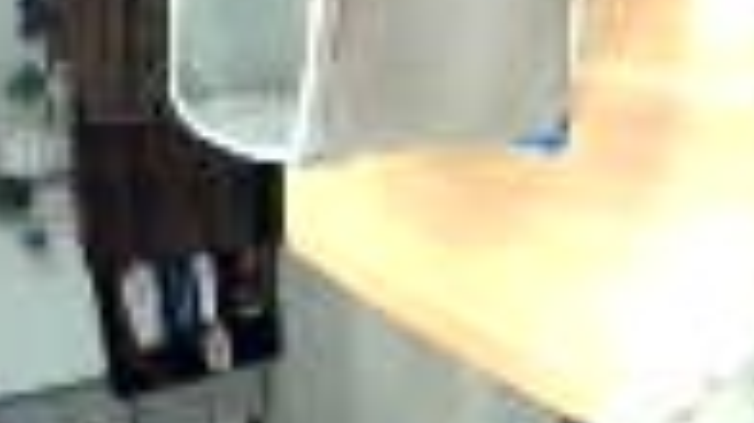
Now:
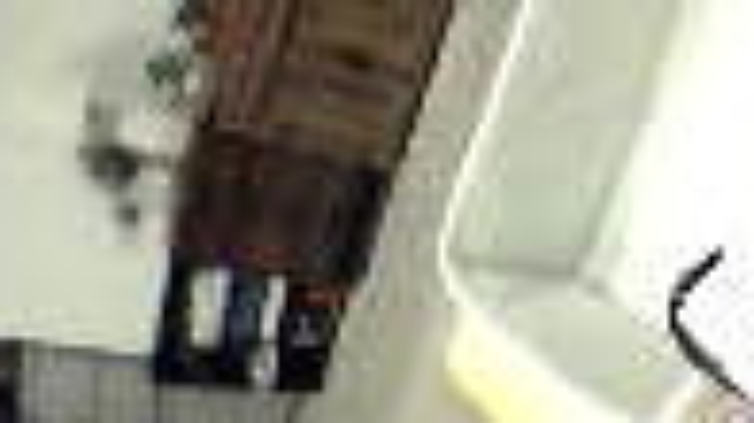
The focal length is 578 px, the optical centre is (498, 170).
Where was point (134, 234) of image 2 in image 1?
[49, 259]
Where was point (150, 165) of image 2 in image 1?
[41, 185]
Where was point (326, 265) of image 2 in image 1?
[245, 228]
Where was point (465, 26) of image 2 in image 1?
out of view
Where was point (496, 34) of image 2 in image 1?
out of view
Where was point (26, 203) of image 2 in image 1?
out of view
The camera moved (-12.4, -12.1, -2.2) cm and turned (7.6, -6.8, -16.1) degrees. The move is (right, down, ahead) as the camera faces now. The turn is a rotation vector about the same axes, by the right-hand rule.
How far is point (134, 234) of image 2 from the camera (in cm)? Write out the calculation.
Same point in image 1: (49, 259)
Lens distortion: too large to triangulate
Depth ≈ 216.3 cm
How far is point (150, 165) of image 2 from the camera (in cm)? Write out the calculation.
Same point in image 1: (41, 185)
Lens distortion: too large to triangulate
Depth ≈ 214.0 cm
